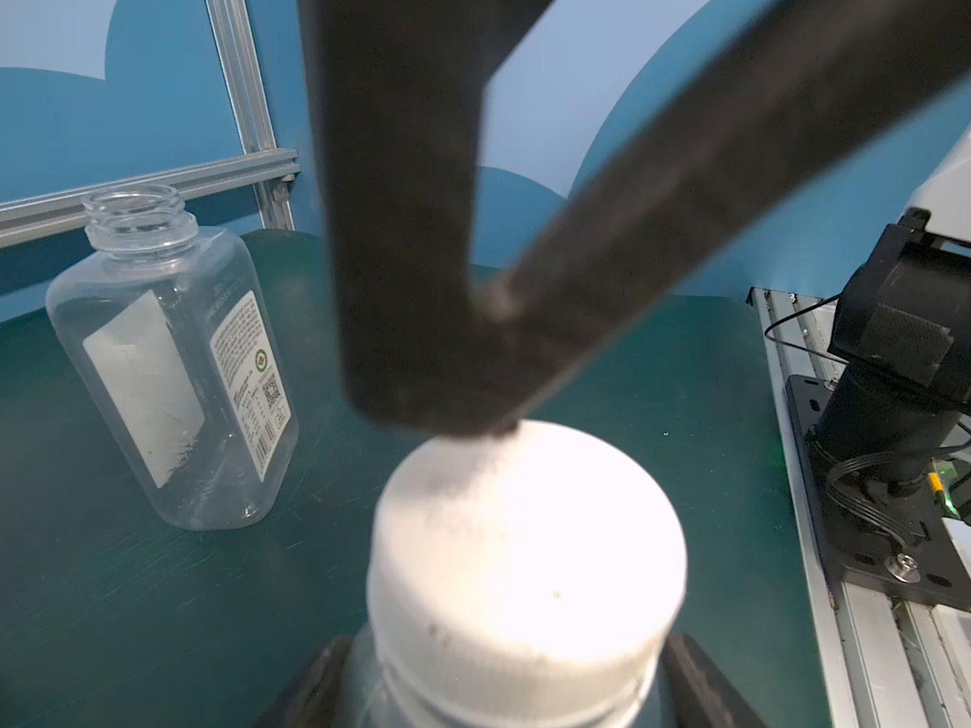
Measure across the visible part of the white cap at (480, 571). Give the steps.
Actual size ≈ 4.6 cm
Edges: (371, 558), (682, 597)
Size in pixels = √((682 − 371)² + (597 − 558)²) = 313 px
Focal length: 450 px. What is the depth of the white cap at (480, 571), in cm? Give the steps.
Distance = focal length × actual size ÷ size in pixels = 450 × 4.6 ÷ 313 = 6.6 cm
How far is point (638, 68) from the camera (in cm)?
47.0
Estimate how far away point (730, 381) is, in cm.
38.5
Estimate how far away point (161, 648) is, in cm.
20.1
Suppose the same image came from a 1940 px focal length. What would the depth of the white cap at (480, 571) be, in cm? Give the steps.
Distance = focal length × actual size ÷ size in pixels = 1940 × 4.6 ÷ 313 = 28.5 cm
